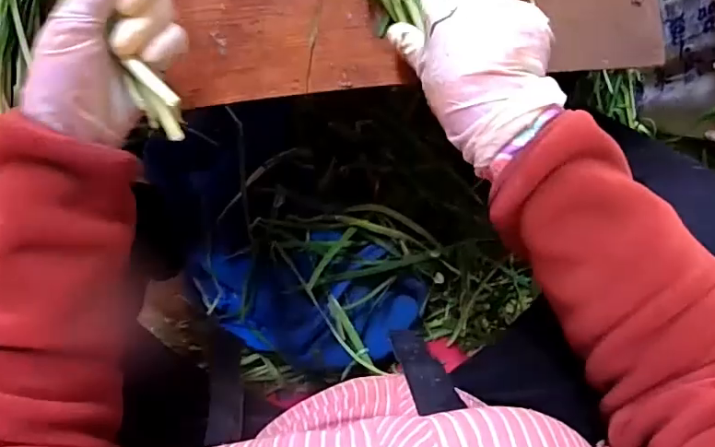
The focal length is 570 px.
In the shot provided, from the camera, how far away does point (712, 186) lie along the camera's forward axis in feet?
1.145

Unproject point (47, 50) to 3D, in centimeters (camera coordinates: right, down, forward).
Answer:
(-15.2, -8.3, 23.7)

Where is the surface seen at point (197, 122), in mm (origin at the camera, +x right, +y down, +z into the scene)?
(-203, -127, 692)

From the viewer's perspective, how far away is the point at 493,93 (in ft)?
0.959

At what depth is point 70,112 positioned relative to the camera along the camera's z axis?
247 millimetres

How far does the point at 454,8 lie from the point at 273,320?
0.474 meters

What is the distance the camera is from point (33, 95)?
243mm

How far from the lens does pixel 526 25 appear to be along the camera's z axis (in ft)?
0.970

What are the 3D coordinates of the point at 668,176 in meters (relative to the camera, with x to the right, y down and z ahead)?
(0.231, -0.032, 0.374)

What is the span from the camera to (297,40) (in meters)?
0.402

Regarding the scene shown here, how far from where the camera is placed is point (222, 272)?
65.0 cm

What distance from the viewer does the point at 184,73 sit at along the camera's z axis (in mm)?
405

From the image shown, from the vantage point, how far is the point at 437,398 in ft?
1.223
